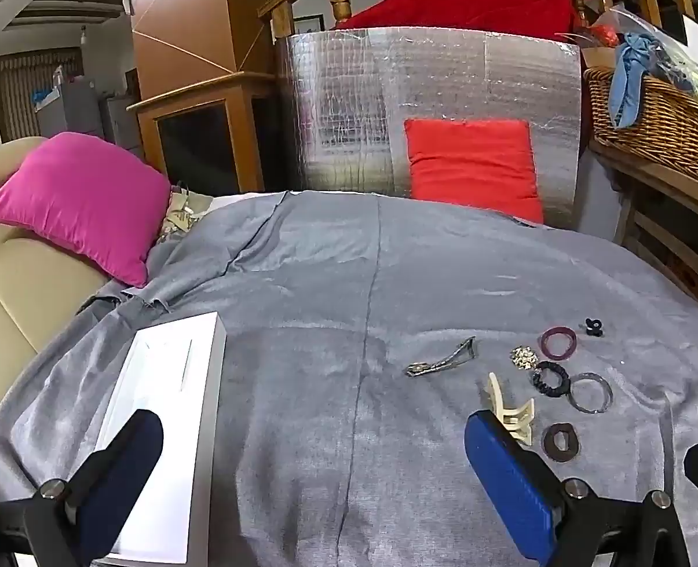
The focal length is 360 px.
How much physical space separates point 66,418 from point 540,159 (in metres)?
1.371

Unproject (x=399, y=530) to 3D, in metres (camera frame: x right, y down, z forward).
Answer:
(0.050, 0.210, 0.252)

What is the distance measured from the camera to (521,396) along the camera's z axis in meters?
0.368

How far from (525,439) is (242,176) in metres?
1.017

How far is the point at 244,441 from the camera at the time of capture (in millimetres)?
336

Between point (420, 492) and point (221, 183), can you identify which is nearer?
point (420, 492)

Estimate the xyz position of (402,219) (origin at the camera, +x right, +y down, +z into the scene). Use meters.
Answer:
(0.125, -0.147, 0.807)

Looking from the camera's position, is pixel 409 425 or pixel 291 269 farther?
pixel 291 269

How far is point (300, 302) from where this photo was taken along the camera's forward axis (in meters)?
0.583

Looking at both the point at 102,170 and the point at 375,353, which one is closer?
the point at 375,353

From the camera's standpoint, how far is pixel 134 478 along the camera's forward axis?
0.076 meters

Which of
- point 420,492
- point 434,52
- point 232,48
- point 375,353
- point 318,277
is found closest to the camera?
point 420,492

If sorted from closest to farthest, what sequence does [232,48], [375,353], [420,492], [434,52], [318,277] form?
[420,492]
[375,353]
[318,277]
[232,48]
[434,52]

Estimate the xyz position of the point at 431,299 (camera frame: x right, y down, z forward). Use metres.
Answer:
(0.134, 0.025, 0.567)

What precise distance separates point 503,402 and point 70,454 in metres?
0.536

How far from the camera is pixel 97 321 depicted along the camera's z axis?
534mm

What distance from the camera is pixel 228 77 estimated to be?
0.852 meters

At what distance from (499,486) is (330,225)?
28.45 inches

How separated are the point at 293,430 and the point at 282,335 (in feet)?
0.579

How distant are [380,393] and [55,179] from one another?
0.682 meters

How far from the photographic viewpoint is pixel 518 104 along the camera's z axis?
952mm

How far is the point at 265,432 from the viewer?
0.345 m

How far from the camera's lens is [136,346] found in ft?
1.420
